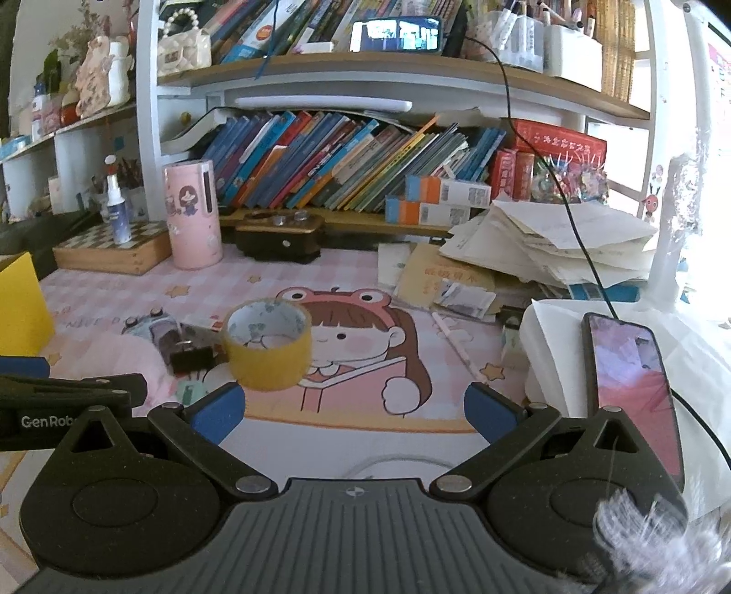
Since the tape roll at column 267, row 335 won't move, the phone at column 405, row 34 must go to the left in the image to meet it.
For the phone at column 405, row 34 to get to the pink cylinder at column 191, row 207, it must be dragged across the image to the left.
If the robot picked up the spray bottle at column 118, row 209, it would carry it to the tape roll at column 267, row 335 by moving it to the right in the frame.
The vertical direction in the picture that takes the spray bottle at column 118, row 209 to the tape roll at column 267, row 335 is down.
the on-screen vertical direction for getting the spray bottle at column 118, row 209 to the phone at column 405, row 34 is up
